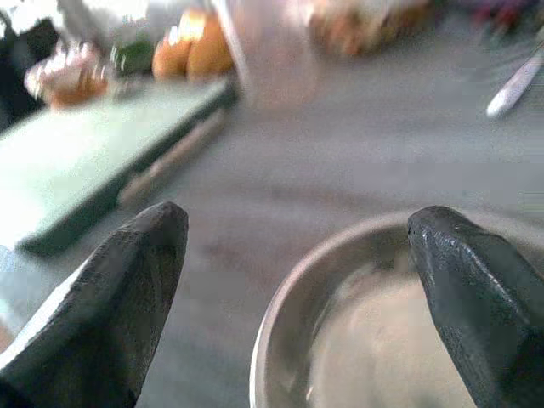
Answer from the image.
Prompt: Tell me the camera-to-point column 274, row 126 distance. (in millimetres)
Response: about 325 millimeters

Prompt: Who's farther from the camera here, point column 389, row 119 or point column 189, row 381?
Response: point column 389, row 119

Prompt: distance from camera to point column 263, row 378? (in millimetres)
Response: about 140 millimeters

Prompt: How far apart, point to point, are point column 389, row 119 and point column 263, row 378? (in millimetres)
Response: about 217 millimeters

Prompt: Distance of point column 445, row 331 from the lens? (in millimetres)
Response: about 82 millimeters

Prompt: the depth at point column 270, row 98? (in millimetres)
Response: about 347 millimeters

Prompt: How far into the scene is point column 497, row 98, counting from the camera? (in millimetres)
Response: about 248 millimeters

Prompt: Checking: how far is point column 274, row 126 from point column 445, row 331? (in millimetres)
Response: about 266 millimeters

